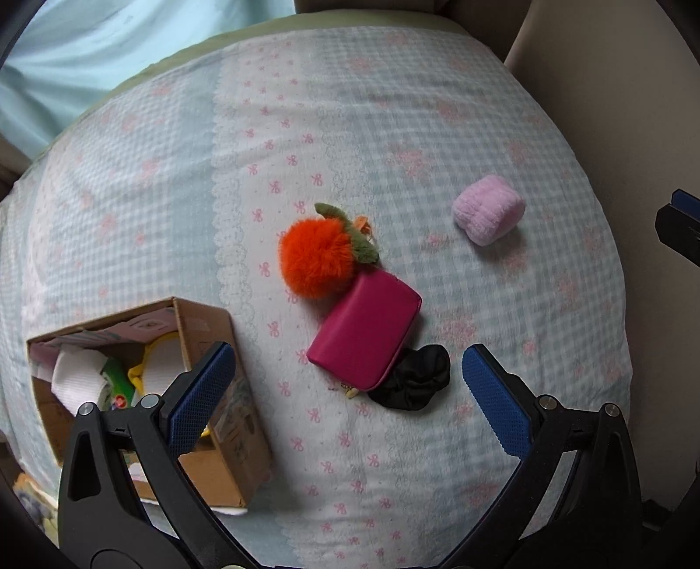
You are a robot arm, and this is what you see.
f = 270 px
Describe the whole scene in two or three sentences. A robot gripper with blue pads is open above a soft surface covered in pale blue, white and pink fabric. Near the middle are a fluffy orange ball with green parts, a bright pink pouch and a crumpled black fabric item, with a fuzzy pale pink object off to the right. An open cardboard box sits at the lower left.
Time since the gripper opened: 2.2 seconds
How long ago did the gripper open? The gripper opened 2.2 seconds ago.
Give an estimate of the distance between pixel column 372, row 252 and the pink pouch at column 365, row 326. Close to 6.2 cm.
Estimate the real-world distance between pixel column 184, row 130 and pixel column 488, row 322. That's roughly 47.6 cm.
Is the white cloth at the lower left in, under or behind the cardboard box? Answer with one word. In
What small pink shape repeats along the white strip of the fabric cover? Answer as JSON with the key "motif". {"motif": "bow"}
